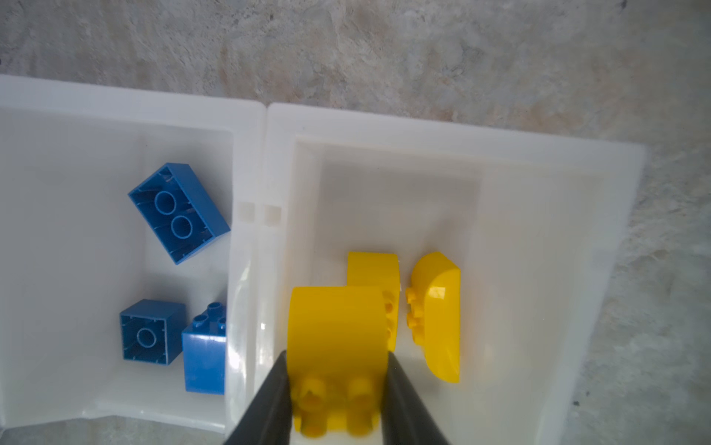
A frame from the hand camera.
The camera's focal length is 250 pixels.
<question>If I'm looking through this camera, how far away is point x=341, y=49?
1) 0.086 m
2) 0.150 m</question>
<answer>2)</answer>
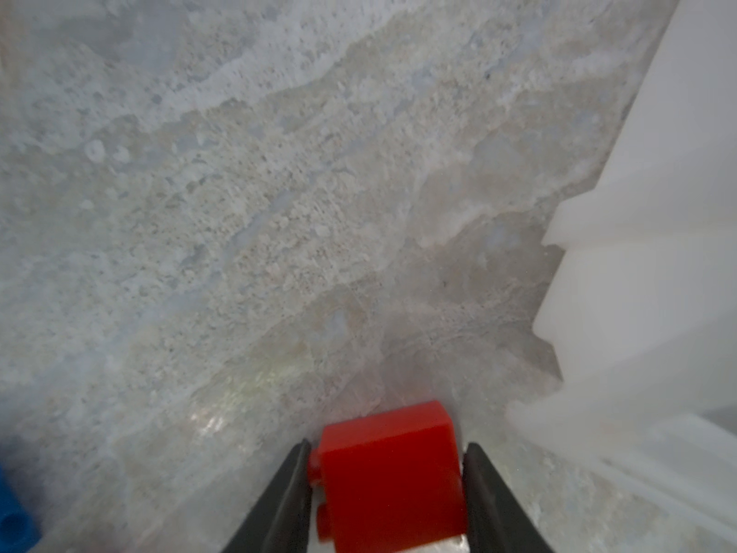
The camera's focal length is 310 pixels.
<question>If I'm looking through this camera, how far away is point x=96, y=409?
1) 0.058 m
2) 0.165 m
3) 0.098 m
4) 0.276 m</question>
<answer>3)</answer>
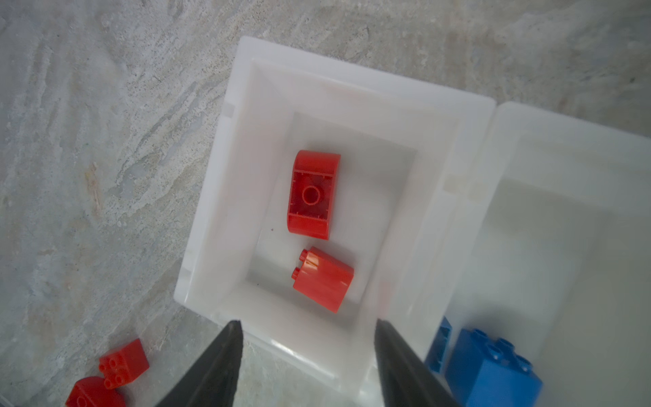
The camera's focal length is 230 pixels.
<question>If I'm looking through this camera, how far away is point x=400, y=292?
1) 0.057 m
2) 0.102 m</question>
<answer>2)</answer>
